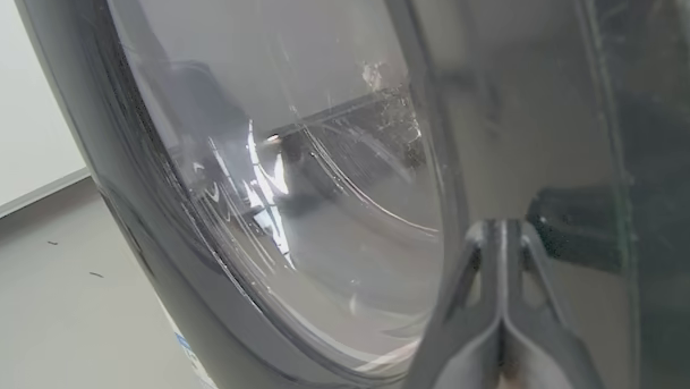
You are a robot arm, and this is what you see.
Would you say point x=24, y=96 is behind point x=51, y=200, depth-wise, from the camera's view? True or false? false
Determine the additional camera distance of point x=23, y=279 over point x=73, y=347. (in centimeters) 17.9 centimeters
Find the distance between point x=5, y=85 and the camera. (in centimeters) 106.3 centimeters
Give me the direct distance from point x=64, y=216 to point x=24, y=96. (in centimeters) 23.5 centimeters
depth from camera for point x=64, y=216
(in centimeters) 120.5 centimeters
